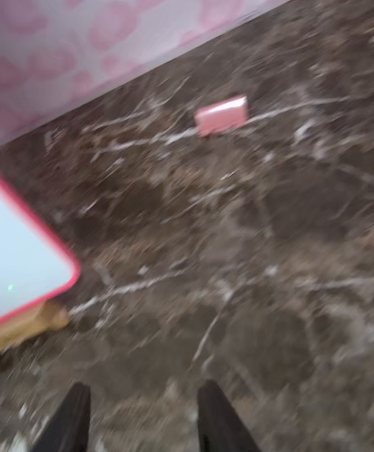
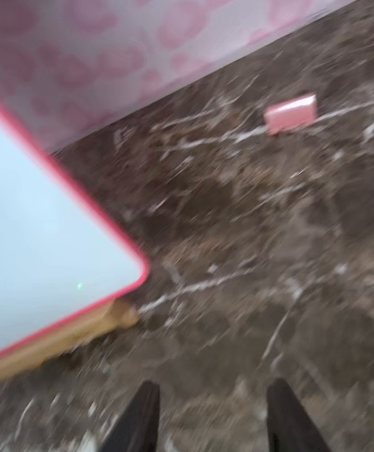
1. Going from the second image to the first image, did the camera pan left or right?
right
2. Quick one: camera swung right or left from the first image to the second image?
left
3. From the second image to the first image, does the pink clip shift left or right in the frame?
left
